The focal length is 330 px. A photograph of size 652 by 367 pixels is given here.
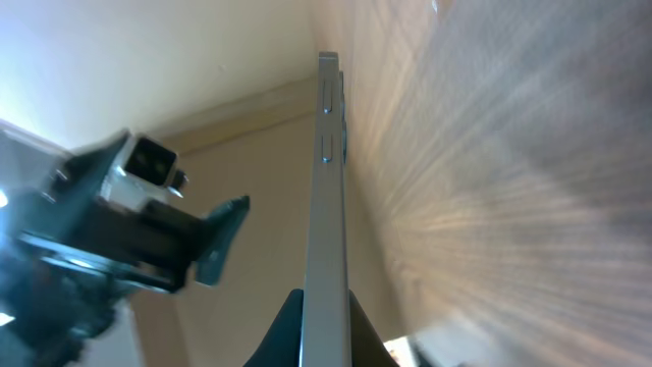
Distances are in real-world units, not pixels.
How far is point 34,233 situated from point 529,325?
346 mm

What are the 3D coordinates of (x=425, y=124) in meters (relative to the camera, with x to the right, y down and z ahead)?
(0.099, -0.056, 0.320)

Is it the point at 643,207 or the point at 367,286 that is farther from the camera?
the point at 367,286

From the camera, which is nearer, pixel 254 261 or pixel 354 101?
pixel 354 101

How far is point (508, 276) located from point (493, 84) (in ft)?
0.49

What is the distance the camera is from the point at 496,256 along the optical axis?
26.3 cm

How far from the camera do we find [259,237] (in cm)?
93.5

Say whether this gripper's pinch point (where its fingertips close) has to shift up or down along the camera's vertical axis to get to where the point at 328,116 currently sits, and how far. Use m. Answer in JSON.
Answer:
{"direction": "up", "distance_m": 0.058}

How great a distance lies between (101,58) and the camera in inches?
26.72

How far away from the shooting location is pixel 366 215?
91.2cm

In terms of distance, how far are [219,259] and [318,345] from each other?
213 millimetres

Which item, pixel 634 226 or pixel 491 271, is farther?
pixel 491 271

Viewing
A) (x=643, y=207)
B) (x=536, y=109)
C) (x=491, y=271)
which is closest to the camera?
(x=643, y=207)

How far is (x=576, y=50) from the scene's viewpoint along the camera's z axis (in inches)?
5.38

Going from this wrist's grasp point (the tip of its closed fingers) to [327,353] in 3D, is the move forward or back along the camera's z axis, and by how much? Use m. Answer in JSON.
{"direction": "back", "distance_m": 0.032}

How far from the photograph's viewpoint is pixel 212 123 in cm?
101.7

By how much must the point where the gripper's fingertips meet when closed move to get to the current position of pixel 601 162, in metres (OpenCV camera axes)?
(0.121, -0.044, 0.047)

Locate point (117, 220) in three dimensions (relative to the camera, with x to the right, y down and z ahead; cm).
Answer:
(-15.6, 2.9, 24.9)

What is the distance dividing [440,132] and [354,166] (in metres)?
0.56

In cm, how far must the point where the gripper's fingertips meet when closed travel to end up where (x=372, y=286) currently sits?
82.4

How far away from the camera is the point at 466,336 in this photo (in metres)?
0.41

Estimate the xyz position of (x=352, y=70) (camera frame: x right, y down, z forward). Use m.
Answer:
(0.049, -0.182, 0.539)

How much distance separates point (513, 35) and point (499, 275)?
0.617 ft

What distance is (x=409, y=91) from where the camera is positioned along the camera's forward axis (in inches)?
13.14

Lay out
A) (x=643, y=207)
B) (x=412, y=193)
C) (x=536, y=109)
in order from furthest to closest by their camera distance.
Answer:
(x=412, y=193)
(x=536, y=109)
(x=643, y=207)

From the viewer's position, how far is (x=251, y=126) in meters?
1.01

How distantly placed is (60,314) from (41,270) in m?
0.04
